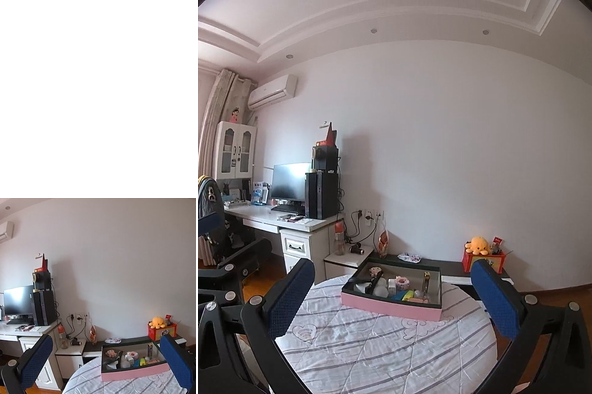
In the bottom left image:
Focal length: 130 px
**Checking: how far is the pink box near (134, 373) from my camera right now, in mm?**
421

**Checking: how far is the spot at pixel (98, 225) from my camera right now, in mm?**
1549

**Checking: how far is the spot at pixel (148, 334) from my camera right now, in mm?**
1556

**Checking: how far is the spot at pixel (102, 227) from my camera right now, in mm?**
1547

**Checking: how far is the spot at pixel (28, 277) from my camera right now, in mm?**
1625

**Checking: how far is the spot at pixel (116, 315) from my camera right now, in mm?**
1572

